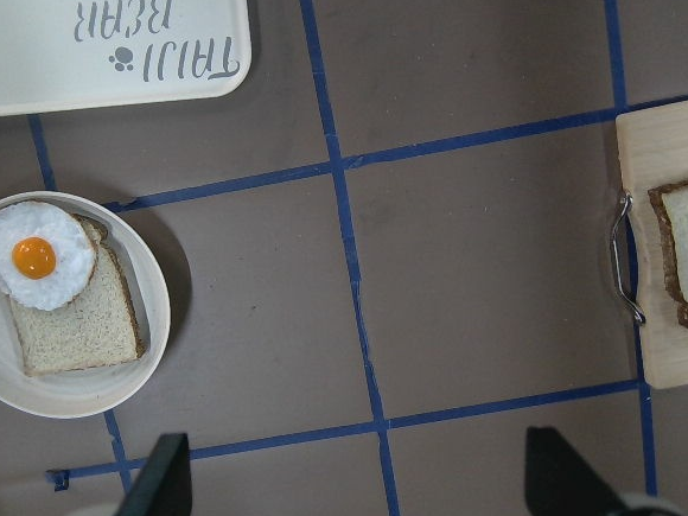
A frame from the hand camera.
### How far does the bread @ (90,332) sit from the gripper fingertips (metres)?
0.378 m

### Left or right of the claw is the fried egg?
left

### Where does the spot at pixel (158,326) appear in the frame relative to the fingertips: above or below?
above

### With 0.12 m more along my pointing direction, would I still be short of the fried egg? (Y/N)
Y

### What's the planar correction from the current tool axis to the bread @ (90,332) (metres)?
left: 0.205 m, then down: 0.055 m

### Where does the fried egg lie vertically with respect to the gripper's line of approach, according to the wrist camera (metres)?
up: 0.021 m

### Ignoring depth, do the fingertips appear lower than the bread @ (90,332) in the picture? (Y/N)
Y

